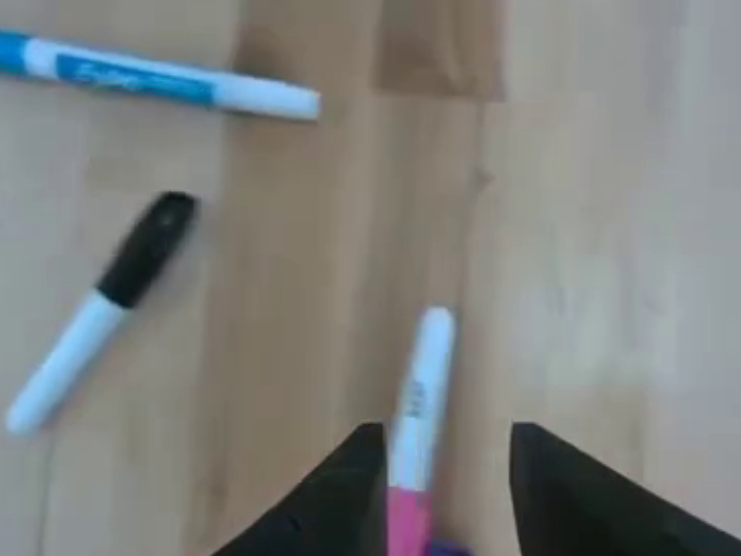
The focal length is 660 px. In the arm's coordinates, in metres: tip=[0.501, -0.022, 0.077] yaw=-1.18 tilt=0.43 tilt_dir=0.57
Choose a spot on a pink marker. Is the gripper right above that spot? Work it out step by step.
Pink marker: at (416, 426)
Going straight down, the gripper lands at: (444, 414)
Error right in the picture: about -0.008 m
Error up in the picture: about -0.003 m
Picture right, in the arm's axes = (cos(yaw), sin(yaw)) = (cos(-1.18), sin(-1.18)) = (0.381, -0.925)
Picture up, in the arm's axes = (-sin(yaw), cos(yaw)) = (0.925, 0.381)
Move = error right * picture right + error up * picture up = -0.008 * (0.381, -0.925) + (-0.003) * (0.925, 0.381) = (-0.006, 0.006) m
Goal = tip + move = (0.501, -0.022) + (-0.006, 0.006) = (0.495, -0.016) m
Length of the move = sqrt((-0.006)^2 + 0.006^2) = 0.008 m
Lined up (within 0.02 m)? 0.008 < 0.02, so yes
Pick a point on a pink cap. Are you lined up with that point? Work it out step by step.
Pink cap: at (408, 502)
Going straight down, the gripper lands at: (444, 414)
Error right in the picture: about -0.010 m
Error up in the picture: about -0.024 m
Picture right, in the arm's axes = (cos(yaw), sin(yaw)) = (cos(-1.18), sin(-1.18)) = (0.381, -0.925)
Picture up, in the arm's axes = (-sin(yaw), cos(yaw)) = (0.925, 0.381)
Move = error right * picture right + error up * picture up = -0.010 * (0.381, -0.925) + (-0.024) * (0.925, 0.381) = (-0.026, 0.000) m
Goal = tip + move = (0.501, -0.022) + (-0.026, 0.000) = (0.475, -0.022) m
Length of the move = sqrt((-0.026)^2 + 0.000^2) = 0.026 m
Lined up (within 0.02 m)? 0.026 >= 0.02, so no
